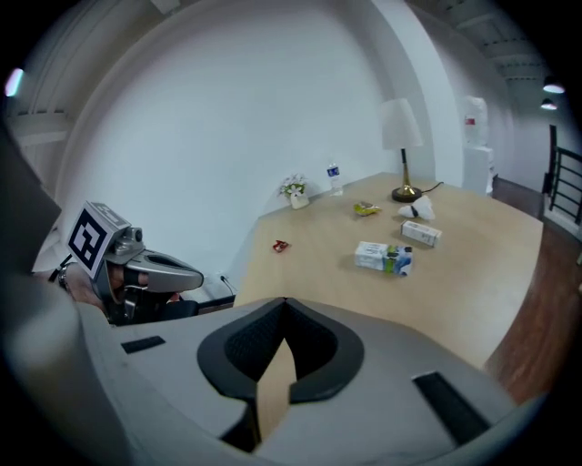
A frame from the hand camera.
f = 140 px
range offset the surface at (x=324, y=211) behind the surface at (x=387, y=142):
26 cm
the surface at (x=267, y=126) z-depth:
68 cm
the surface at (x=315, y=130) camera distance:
72 cm
